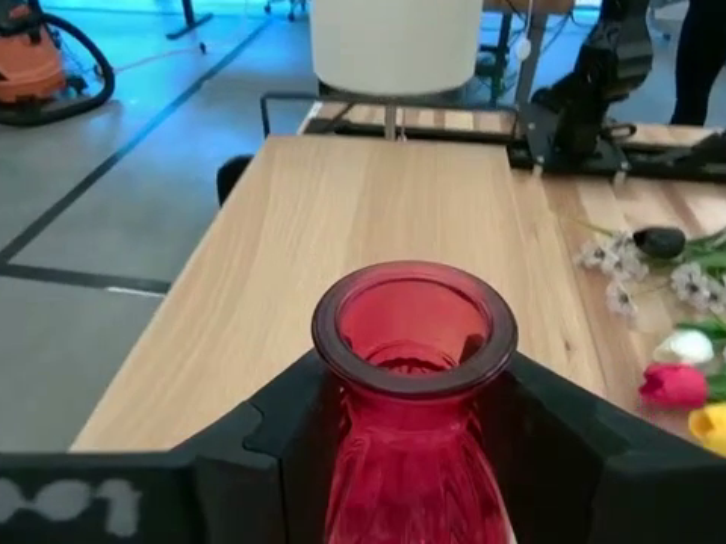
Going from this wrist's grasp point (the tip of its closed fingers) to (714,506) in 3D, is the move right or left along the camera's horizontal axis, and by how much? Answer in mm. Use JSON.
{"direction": "right", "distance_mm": 19}

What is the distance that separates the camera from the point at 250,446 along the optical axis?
6.2cm

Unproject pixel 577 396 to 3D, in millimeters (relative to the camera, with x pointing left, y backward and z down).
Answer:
(-33, -75, 19)

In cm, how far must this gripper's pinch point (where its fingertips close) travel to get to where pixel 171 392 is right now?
14.2

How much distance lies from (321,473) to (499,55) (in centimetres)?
348.3

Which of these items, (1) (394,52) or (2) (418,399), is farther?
(1) (394,52)

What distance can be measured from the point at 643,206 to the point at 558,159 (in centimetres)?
12.2

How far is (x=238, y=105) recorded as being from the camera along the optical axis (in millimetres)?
3063

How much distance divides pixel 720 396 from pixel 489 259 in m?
0.236

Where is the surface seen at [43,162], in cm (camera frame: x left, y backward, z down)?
(162.0, -248.1, -55.5)

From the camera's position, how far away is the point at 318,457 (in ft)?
0.248

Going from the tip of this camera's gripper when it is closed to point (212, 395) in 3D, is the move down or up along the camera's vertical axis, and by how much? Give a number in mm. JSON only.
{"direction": "down", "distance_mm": 33}

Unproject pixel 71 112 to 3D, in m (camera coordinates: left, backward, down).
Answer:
(1.734, -2.920, -0.950)

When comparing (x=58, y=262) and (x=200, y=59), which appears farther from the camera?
(x=200, y=59)

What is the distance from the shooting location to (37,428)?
132.8 cm

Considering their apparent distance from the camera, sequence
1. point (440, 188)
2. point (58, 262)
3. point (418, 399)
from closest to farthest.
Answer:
point (418, 399), point (440, 188), point (58, 262)

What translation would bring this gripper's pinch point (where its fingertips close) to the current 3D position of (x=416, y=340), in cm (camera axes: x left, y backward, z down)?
(-0.1, 0.0, -0.5)

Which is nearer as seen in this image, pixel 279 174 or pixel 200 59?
pixel 279 174

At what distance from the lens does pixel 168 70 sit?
3534 mm

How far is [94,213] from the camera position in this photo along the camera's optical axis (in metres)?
2.133

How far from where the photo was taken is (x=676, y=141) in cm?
74.8

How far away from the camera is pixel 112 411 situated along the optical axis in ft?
0.666

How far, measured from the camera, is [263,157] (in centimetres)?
38.1

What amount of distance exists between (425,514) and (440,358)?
0.105 feet

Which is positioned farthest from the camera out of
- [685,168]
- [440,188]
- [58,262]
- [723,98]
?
[723,98]

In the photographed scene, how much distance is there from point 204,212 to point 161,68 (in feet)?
6.640

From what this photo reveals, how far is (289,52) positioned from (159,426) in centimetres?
413.8
